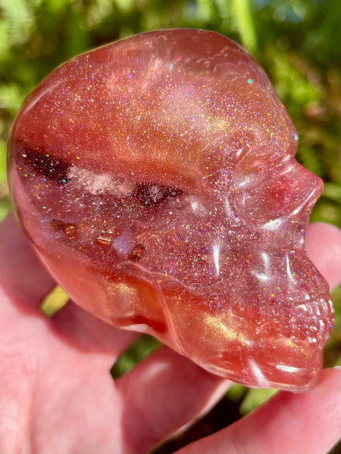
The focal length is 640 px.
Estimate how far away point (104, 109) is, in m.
0.14
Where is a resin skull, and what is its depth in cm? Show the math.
Location: (178, 202)
Edge pixels: (75, 60), (305, 387)
Span in the image = sqrt((305 - 75)^2 + (387 - 60)^2) = 400 px
Actual span ≈ 8.7 cm
Distance = focal length * actual span / span in the image = 640 * 8.7 / 400 = 13.9 cm
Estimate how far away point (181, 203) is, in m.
0.14
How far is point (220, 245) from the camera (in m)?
0.14
